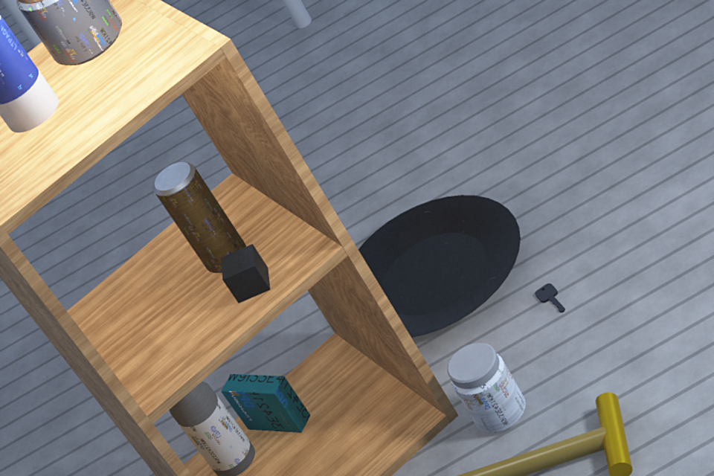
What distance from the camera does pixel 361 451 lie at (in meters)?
2.229

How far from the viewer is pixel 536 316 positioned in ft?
7.499

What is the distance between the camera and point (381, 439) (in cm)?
222.9

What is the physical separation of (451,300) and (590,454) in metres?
0.361

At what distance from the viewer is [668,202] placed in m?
2.331

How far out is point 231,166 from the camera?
2210 millimetres

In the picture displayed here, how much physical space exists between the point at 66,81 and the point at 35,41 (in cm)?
98.6

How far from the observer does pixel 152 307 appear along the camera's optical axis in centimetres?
210.8

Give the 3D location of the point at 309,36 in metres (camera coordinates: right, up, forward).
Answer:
(-0.077, 0.329, 2.995)

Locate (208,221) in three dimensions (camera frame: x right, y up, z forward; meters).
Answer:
(-0.166, 0.019, 2.048)

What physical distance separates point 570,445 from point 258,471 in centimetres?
42.5

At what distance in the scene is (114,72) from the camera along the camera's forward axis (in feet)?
6.288

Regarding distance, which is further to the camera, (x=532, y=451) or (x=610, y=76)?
(x=610, y=76)

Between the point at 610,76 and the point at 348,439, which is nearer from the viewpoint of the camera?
the point at 348,439

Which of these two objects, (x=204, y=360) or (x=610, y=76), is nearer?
(x=204, y=360)

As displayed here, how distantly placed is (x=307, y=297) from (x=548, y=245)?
35.2 cm

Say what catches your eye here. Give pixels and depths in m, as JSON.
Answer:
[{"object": "plate", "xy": [442, 259], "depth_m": 2.437}, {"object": "key", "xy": [549, 295], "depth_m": 2.297}]

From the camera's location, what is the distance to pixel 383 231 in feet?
8.236
